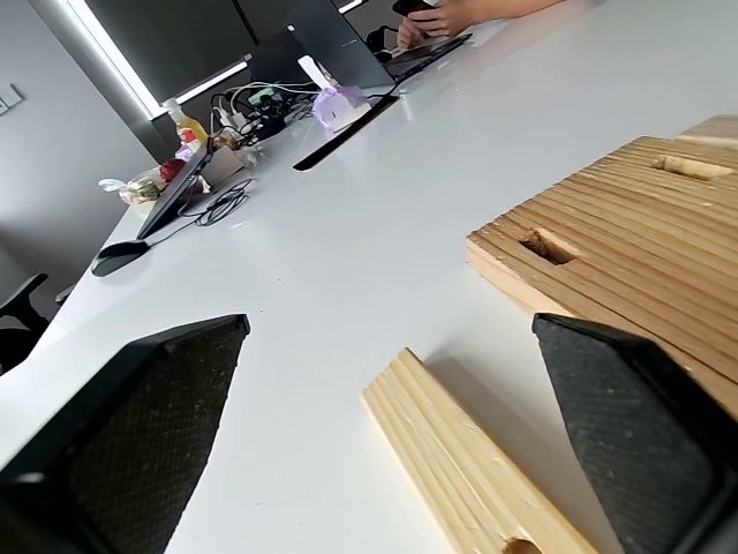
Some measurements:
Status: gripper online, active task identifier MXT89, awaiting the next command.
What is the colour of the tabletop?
The tabletop is white.
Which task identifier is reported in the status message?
MXT89
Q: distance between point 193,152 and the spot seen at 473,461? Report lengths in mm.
1029
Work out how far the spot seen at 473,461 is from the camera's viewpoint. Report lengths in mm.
127
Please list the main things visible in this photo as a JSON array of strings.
["table", "slotted wooden panel", "wooden bar with a hole", "gripper fingers", "computer mouse", "cables", "bottle", "laptop", "person's hands", "chair"]
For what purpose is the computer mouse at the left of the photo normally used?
Controlling a computer's pointer
